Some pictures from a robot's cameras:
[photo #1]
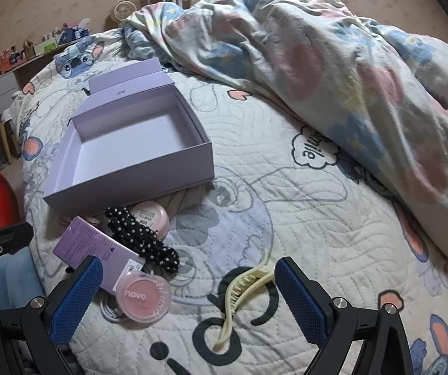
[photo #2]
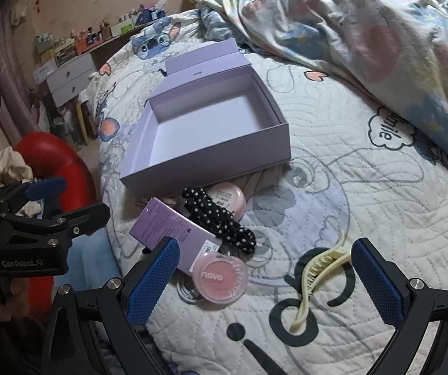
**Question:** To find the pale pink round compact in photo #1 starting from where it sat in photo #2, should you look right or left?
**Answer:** left

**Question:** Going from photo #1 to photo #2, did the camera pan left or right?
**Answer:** left

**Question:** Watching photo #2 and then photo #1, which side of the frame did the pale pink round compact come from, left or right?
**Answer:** right

